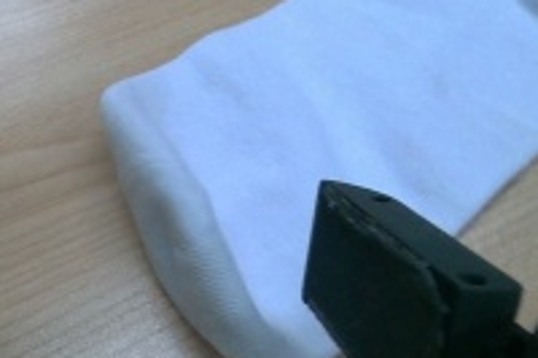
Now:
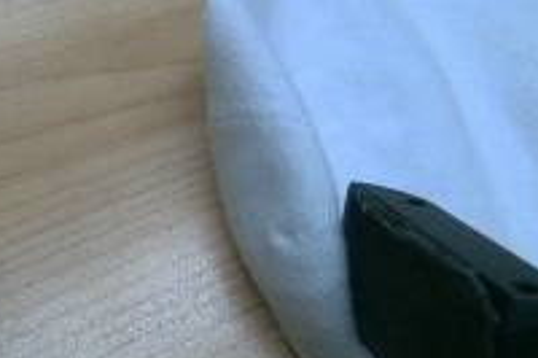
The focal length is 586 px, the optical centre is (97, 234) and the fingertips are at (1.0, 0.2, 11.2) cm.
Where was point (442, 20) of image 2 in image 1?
[320, 79]
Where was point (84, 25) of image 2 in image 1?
[19, 108]
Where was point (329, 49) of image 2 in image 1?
[222, 119]
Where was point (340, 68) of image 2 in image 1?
[231, 132]
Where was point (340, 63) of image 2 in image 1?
[231, 128]
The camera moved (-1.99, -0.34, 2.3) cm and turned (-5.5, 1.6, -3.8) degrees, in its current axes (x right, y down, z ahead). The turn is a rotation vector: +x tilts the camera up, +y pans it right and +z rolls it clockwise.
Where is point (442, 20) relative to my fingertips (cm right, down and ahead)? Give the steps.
Match in image 1: (320, 79)
Lens distortion: small
Without the rotation = (320, 79) rotated by (5.5, -1.6, 3.8) degrees = (319, 34)
Disparity in x = 319 - 442 = -123 px
Pixels from centre = 319 - 97 = 222 px
Depth = (focal length · move right - pixels from centre · move ahead) / disparity = (586 · (-1.99) - 222 · 2.3) / (-123) = (-1166.14 - 510.6) / (-123) = -1676.74 / (-123) = 13.6 cm
Right of the camera ≈ 8.1 cm
Down from the camera ≈ -5.1 cm
From the fingertips = (right, down, depth) - fingertips = (8.1, -5.1, 13.6) - (1.0, 0.2, 11.2) = (7.1, -5.3, 2.4) cm
Is that point where the fingertips would close? no
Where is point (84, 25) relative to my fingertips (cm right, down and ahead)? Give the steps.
Match in image 1: (19, 108)
Lens distortion: small
Without the rotation = (19, 108) rotated by (5.5, -1.6, 3.8) degrees = (11, 41)
Disparity in x = 11 - 84 = -73 px
Pixels from centre = 11 - 97 = -86 px
Depth = (focal length · move right - pixels from centre · move ahead) / disparity = (586 · (-1.99) - (-86) · 2.3) / (-73) = (-1166.14 - (-197.8)) / (-73) = -968.34 / (-73) = 13.3 cm
Right of the camera = (x - centre x) · depth / focal length = (84 - 97) · 13.3 / 586 = -0.3 cm
Down from the camera = (y - centre y) · depth / focal length = (25 - 234) · 13.3 / 586 = -4.7 cm
From the fingertips = (right, down, depth) - fingertips = (-0.3, -4.7, 13.3) - (1.0, 0.2, 11.2) = (-1.3, -4.9, 2.1) cm
Is that point where the fingertips would close? no
